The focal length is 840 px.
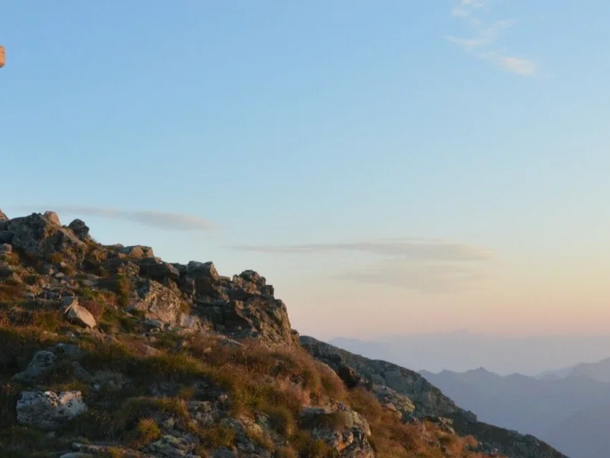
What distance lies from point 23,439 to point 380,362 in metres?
34.4

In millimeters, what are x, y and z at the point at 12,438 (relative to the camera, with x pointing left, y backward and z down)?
(5237, -14704, 3744)

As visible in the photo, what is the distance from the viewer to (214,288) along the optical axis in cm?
2793

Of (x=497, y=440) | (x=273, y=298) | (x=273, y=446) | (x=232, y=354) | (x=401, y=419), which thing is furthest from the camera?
(x=497, y=440)

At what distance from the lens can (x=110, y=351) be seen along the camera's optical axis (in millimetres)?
17985

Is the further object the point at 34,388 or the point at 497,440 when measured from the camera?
the point at 497,440

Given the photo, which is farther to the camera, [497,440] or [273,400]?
[497,440]

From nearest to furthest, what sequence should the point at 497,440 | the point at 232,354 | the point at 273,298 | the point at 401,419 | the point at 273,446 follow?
the point at 273,446
the point at 232,354
the point at 401,419
the point at 273,298
the point at 497,440

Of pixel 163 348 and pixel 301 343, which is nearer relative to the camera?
pixel 163 348

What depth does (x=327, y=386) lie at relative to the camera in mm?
21261

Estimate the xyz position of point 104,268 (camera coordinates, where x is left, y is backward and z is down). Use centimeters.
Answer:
(644, -2649, 126)

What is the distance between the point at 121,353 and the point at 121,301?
5987mm

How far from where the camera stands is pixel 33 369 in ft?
55.9

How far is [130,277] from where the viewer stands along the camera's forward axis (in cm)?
2600

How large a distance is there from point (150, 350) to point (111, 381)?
1.78 meters

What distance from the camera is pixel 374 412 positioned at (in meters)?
22.3

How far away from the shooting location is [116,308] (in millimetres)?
22865

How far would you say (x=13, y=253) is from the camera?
25.3 m

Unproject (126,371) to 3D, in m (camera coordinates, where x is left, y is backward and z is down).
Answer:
(3.78, -17.58, 3.02)

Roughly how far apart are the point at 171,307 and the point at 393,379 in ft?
73.1

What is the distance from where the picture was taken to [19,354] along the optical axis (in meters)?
17.8

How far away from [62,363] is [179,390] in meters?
2.50

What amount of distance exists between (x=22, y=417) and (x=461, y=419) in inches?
1582
